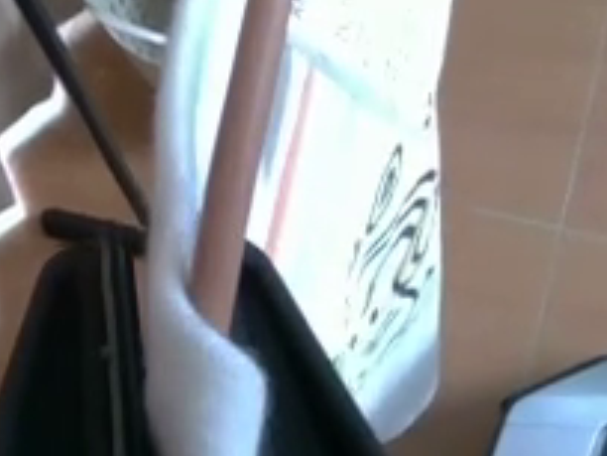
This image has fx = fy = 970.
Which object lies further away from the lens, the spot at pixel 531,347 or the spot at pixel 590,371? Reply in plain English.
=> The spot at pixel 531,347, by depth.
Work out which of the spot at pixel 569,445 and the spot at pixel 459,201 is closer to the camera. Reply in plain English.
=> That would be the spot at pixel 569,445.
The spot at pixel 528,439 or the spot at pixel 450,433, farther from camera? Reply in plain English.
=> It's the spot at pixel 450,433.
